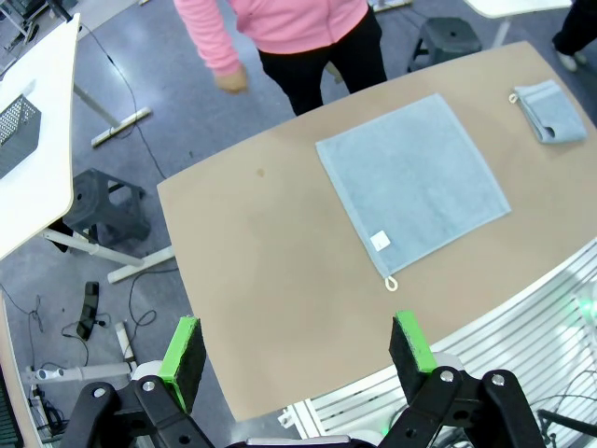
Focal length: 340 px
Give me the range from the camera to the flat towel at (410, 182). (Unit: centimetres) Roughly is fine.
71 cm.
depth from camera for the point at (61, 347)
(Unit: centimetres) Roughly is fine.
169 cm.
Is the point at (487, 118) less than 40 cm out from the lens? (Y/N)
N.
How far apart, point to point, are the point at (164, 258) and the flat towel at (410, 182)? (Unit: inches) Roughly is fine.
55 in.
